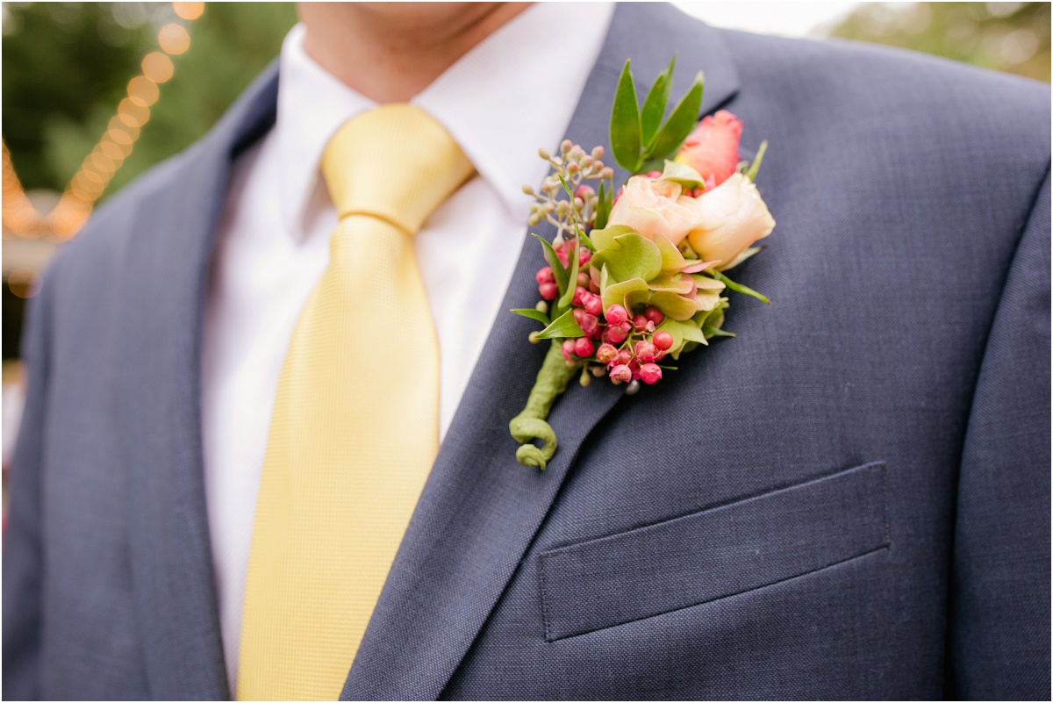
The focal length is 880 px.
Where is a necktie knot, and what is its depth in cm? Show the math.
Pixel: (393, 165)
Opposite edges: (322, 168), (470, 163)
Apparent size = sqrt((470 - 322)^2 + (168 - 163)^2) = 148 px
Real size: about 5.2 cm
Distance from the camera = focal length * real size / apparent size = 880 * 5.2 / 148 = 30.9 cm
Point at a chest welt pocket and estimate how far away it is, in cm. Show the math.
Pixel: (714, 554)
Opposite edges: (543, 601), (881, 503)
Apparent size = sqrt((881 - 543)^2 + (601 - 503)^2) = 352 px
Real size: about 9.8 cm
Distance from the camera = focal length * real size / apparent size = 880 * 9.8 / 352 = 24.5 cm
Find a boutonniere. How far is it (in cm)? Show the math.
Pixel: (638, 249)
Opposite edges: (537, 464), (701, 75)
Apparent size = sqrt((701 - 537)^2 + (464 - 75)^2) = 422 px
Real size: about 11.4 cm
Distance from the camera = focal length * real size / apparent size = 880 * 11.4 / 422 = 23.8 cm
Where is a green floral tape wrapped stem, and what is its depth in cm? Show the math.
Pixel: (541, 408)
Opposite edges: (526, 465), (562, 340)
Apparent size = sqrt((562 - 526)^2 + (465 - 340)^2) = 130 px
Real size: about 3.7 cm
Distance from the camera = focal length * real size / apparent size = 880 * 3.7 / 130 = 25.0 cm
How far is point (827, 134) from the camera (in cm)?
27.9
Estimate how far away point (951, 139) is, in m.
0.274
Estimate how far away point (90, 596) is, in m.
0.327
